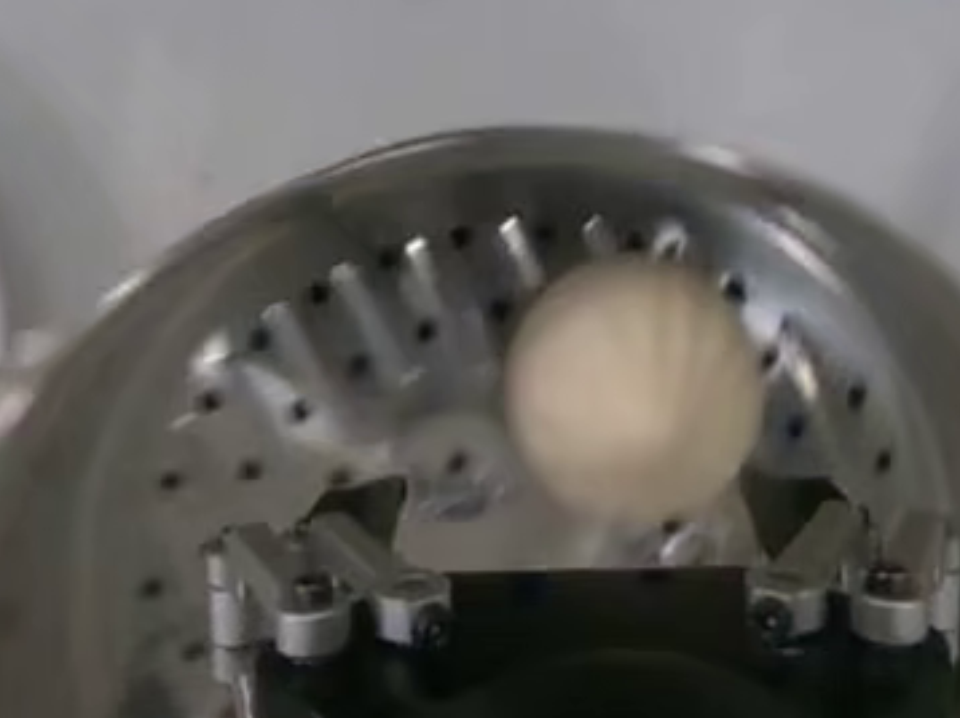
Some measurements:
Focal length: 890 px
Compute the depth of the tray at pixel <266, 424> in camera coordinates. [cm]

27.0

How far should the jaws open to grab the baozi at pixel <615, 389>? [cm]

7.2

